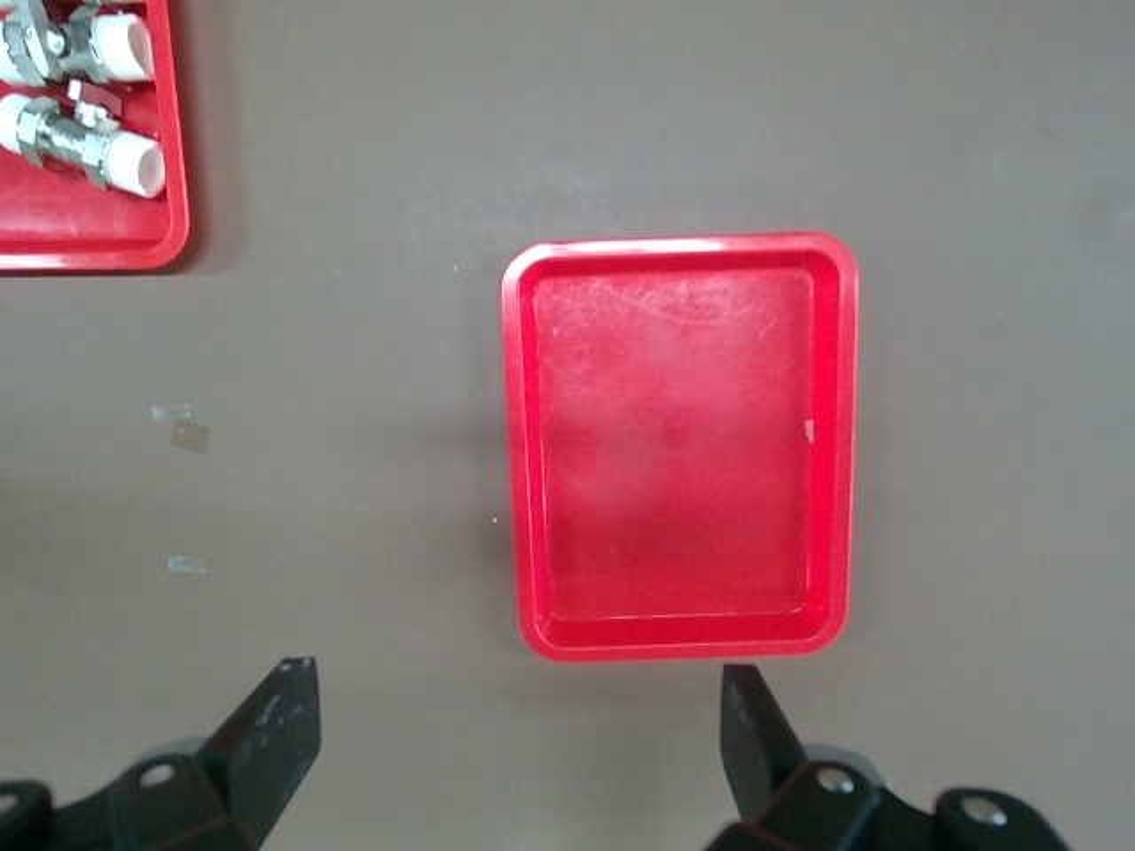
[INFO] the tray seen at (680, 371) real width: 26.3 cm
